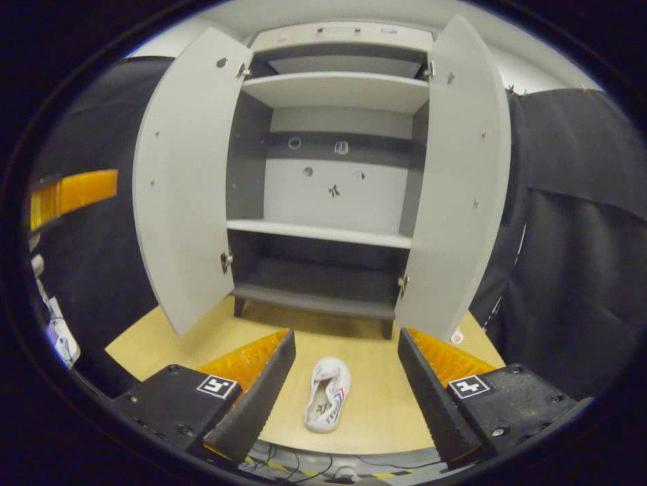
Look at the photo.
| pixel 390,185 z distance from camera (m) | 0.664 |
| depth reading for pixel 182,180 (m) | 0.338 |
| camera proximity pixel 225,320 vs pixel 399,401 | pixel 399,401 |
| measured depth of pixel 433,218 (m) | 0.342 |
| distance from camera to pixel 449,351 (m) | 0.096 |
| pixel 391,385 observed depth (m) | 0.380 |
